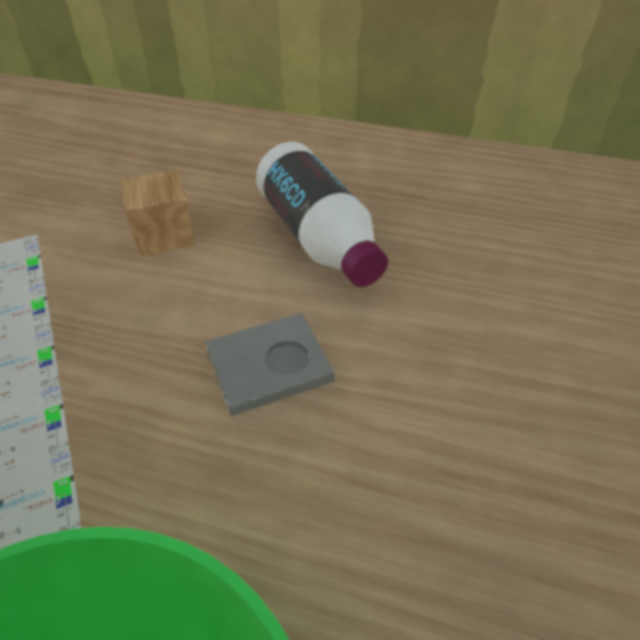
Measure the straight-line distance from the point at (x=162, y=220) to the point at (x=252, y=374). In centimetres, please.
15.0cm
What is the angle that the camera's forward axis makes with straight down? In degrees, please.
44°
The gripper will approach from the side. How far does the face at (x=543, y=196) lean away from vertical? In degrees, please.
90°
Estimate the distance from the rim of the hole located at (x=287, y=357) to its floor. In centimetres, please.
0.5cm
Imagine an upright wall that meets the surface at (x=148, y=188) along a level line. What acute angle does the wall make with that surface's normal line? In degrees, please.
0°
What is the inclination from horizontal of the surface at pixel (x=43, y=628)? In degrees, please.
65°
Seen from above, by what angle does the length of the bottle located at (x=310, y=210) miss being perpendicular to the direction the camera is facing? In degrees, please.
63°
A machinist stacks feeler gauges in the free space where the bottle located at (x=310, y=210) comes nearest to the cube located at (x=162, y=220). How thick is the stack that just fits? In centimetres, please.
5.9cm
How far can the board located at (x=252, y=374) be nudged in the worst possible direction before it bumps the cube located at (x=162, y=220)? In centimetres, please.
10.8cm
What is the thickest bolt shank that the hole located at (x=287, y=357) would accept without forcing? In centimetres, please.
2.8cm
